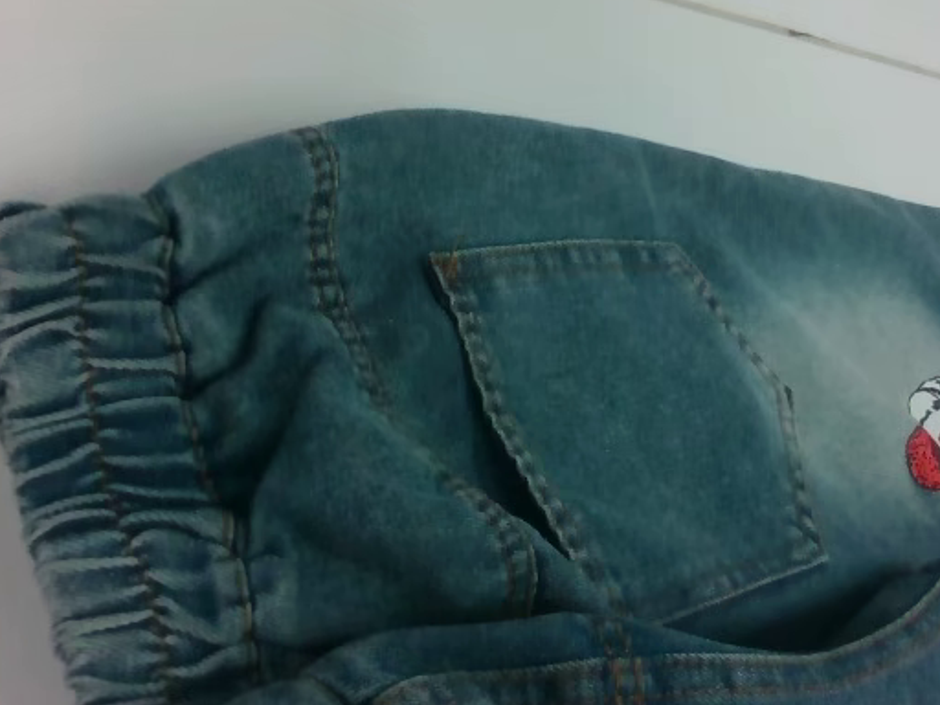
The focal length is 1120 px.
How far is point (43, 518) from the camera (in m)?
0.223
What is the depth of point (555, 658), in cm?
25.0
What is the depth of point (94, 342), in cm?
23.2
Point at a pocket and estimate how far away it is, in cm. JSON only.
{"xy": [641, 419], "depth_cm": 32.8}
